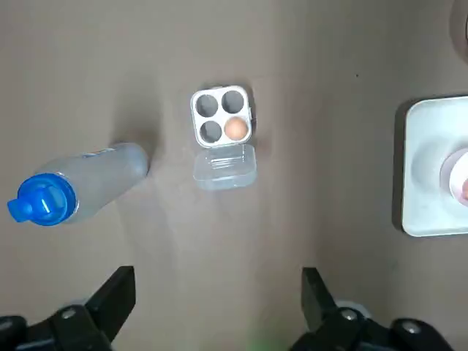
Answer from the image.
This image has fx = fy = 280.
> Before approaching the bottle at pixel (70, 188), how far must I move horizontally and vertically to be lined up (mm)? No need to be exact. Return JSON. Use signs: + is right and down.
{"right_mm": -193, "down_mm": -17}
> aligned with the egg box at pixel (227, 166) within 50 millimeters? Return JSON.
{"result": true}
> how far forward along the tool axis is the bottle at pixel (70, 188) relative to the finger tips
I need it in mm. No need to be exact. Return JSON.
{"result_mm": 184}
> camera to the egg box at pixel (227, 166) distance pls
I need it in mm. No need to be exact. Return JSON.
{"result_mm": 529}
